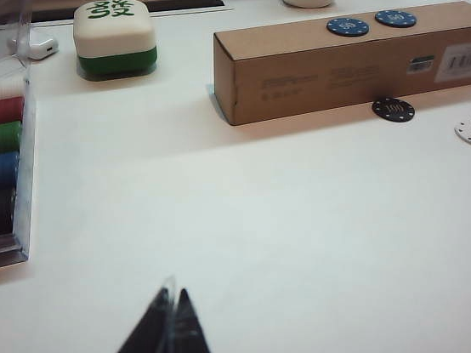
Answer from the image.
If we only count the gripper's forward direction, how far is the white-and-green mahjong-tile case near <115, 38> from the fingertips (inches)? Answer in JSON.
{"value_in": 13.7}
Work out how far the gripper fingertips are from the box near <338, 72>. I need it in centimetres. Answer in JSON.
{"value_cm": 31.6}
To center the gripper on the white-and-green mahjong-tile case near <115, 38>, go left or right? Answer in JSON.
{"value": "left"}
